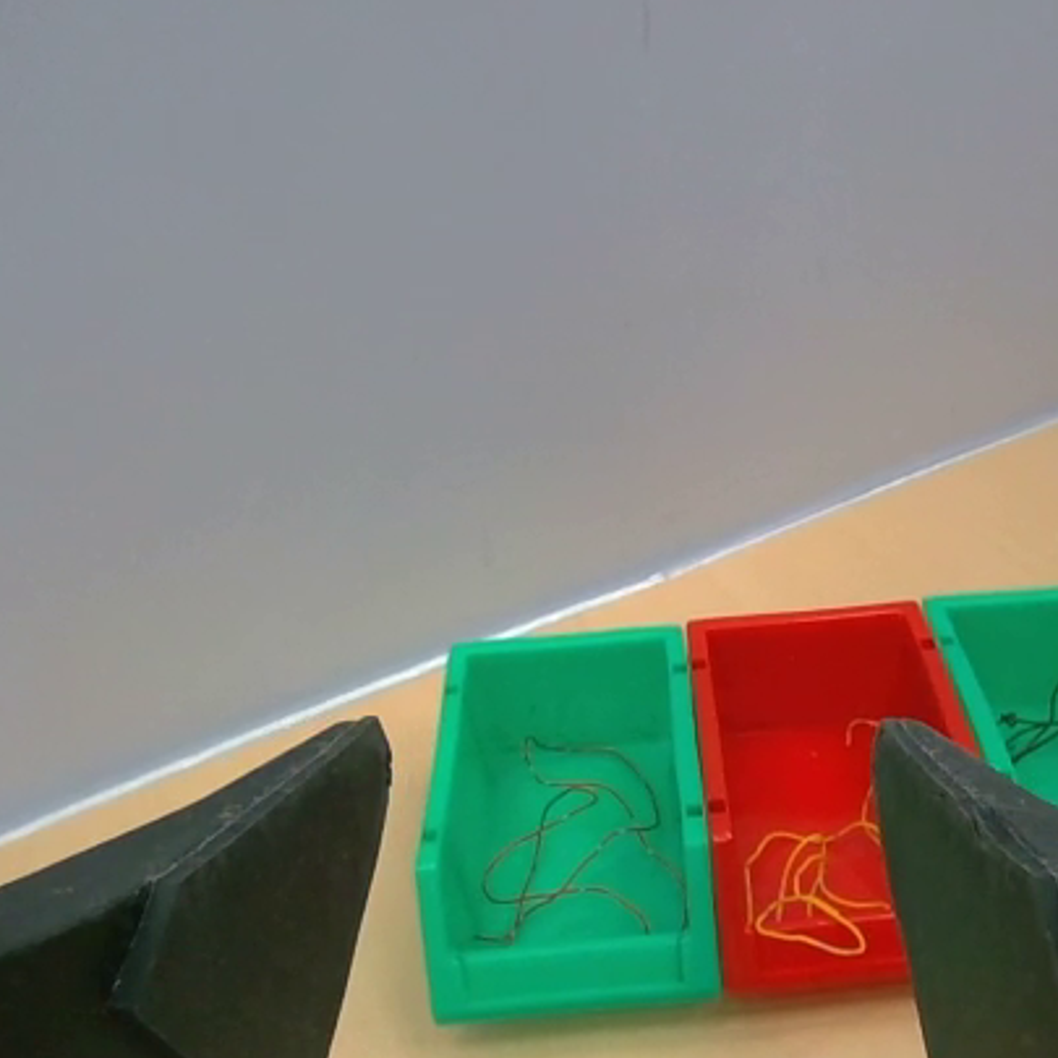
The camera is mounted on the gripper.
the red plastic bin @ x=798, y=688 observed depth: 0.541 m
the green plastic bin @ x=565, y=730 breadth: 0.120 m
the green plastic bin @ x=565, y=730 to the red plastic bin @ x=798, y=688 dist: 0.125 m
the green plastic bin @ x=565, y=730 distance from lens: 0.545 m
